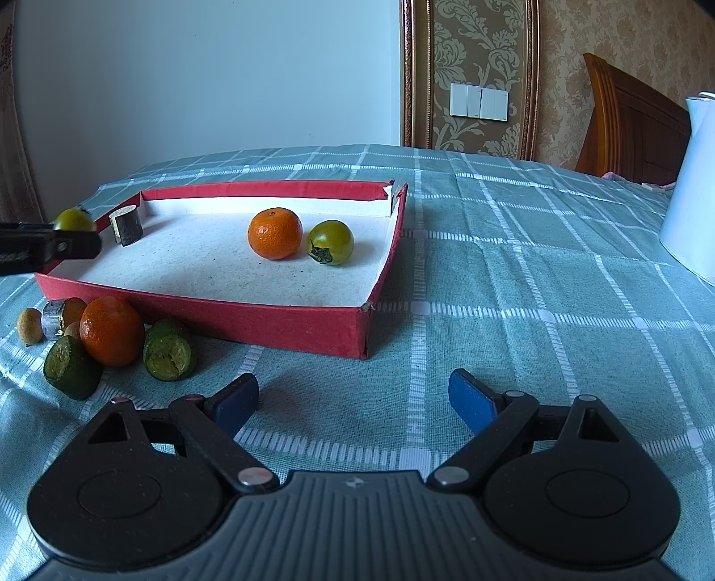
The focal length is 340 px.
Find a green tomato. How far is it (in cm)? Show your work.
Location: (331, 242)
Edges: (306, 242), (354, 242)
Size in the image = 354 - 306 = 48 px
Physical size: about 3.4 cm
Depth = focal length * physical size / size in the image = 340 * 3.4 / 48 = 24.1 cm
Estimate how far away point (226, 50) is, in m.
0.634
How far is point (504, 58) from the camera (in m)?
0.642
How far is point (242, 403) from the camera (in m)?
0.112
